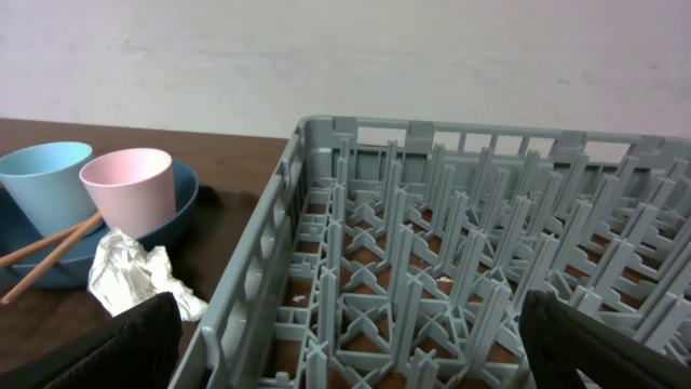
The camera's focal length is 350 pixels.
<question>To keep a napkin apart from the blue plate at (66, 276), which side of the photo, right or left, should it be placed on?</question>
<answer>right</answer>
<question>To get the white paper at (131, 276) centred in the shot as soon as possible, should the camera turn right or left?</question>
<answer>left</answer>
<question>Splitting the image down the middle and listing items per half, on which half's list, right or left, does the blue plate at (66, 276) appear?</question>
<answer>left</answer>
